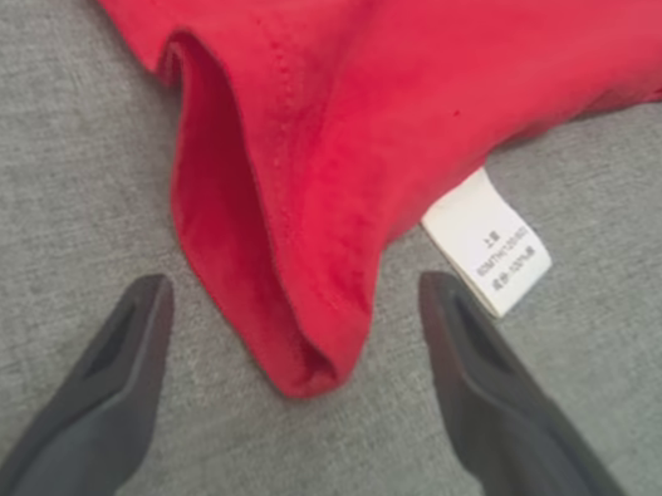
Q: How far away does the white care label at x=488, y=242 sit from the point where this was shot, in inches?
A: approx. 6.0 in
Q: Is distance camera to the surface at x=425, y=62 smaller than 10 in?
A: yes
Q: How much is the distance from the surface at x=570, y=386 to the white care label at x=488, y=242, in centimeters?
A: approx. 3.9 cm
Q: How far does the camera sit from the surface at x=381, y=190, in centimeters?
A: approx. 13.5 cm
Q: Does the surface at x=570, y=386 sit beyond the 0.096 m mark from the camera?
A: yes
